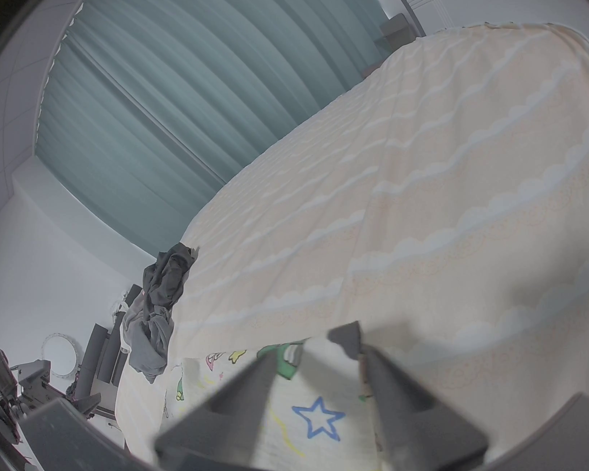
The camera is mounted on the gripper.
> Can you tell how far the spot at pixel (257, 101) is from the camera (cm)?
114.7 cm, roughly.
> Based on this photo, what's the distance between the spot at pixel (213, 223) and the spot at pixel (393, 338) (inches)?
That's roughly 30.6 in.
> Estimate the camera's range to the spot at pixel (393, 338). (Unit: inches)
The spot at pixel (393, 338) sits about 4.0 in away.
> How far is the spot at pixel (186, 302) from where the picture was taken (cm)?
It's roughly 42.5 cm from the lens.
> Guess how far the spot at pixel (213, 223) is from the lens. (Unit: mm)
Approximately 756 mm.
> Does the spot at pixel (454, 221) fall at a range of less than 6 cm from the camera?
nope
